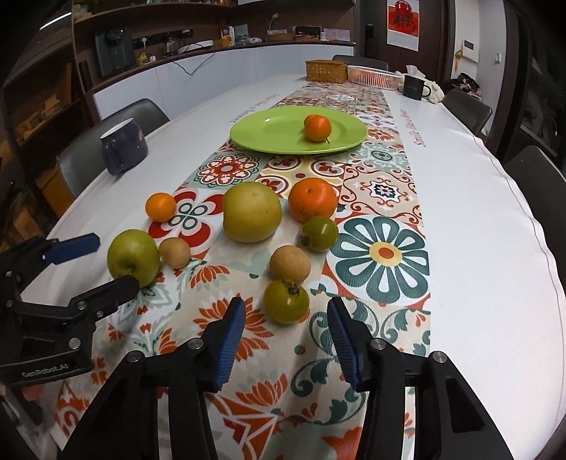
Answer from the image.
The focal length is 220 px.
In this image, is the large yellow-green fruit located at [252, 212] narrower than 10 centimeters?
Yes
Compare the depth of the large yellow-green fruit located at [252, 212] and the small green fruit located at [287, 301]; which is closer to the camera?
small green fruit
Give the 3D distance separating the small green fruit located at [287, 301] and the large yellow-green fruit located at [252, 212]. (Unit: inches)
2.6
